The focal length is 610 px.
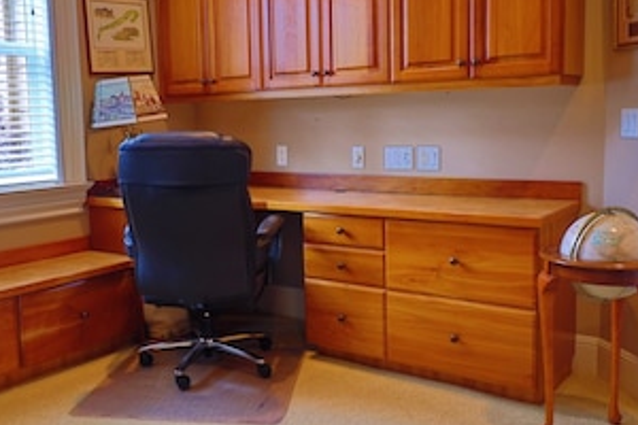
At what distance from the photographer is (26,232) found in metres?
3.09

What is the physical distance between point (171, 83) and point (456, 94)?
5.56ft

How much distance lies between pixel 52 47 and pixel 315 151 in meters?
1.57

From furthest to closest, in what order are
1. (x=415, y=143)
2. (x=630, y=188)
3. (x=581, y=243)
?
(x=415, y=143) → (x=630, y=188) → (x=581, y=243)

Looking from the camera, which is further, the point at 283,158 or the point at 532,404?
the point at 283,158

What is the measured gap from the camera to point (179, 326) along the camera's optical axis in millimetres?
3337

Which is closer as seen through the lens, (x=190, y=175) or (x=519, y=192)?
(x=190, y=175)

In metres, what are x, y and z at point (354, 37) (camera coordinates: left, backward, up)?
(-0.17, -2.97, 0.88)

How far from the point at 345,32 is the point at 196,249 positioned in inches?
51.0

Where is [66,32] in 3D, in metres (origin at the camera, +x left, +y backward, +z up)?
(1.37, -3.10, 0.98)

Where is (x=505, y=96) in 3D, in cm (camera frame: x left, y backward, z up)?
(-88, -297, 57)

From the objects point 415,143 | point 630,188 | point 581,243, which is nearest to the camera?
point 581,243

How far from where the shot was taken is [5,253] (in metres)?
2.99

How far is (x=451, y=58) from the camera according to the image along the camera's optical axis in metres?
2.75

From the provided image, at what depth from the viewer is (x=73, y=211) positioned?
3285mm

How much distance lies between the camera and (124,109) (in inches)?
131

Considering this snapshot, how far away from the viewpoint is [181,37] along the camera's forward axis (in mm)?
3526

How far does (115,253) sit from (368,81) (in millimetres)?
1636

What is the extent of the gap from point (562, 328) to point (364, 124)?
1.37m

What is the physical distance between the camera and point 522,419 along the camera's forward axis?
8.43 feet

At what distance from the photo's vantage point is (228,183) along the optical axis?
2520 mm

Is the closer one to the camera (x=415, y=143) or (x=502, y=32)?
(x=502, y=32)

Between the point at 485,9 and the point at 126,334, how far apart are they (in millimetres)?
2409
